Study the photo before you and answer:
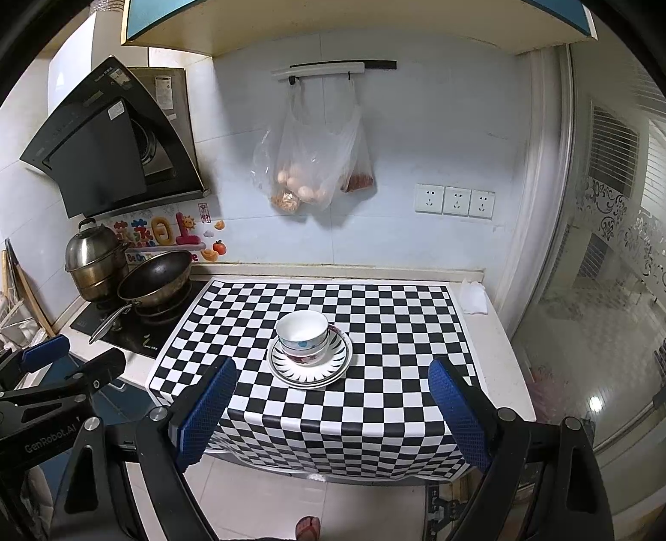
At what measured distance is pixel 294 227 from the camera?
88.3 centimetres

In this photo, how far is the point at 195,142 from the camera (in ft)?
2.422

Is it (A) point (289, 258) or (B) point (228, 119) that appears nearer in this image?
(B) point (228, 119)

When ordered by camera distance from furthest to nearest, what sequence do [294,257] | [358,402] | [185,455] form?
[294,257], [358,402], [185,455]

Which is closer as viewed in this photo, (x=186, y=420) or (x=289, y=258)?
(x=186, y=420)

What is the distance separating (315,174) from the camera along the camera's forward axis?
27.56 inches

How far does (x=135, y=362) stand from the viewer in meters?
0.614

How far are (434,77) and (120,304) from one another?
137.7 cm

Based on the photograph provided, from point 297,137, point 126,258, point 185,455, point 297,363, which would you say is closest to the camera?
point 185,455

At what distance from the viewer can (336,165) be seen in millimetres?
668

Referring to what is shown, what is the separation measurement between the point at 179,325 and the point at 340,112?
2.636ft

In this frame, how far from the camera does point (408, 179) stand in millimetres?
741

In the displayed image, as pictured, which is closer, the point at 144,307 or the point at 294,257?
the point at 144,307

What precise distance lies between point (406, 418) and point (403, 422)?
1.2 cm

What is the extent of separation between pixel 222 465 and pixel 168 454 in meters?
1.422

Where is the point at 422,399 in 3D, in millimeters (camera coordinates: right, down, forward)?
(202, 286, 519)

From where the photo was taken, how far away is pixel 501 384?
0.514 metres

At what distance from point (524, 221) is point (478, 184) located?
0.184m

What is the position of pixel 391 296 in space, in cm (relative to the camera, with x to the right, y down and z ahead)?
(19.2, 8.3, 84.7)

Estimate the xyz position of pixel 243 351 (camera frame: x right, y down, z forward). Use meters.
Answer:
(-0.243, 0.219, 0.667)

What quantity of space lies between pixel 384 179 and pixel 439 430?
2.232ft

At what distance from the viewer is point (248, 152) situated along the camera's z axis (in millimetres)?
750

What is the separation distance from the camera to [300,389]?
0.565m
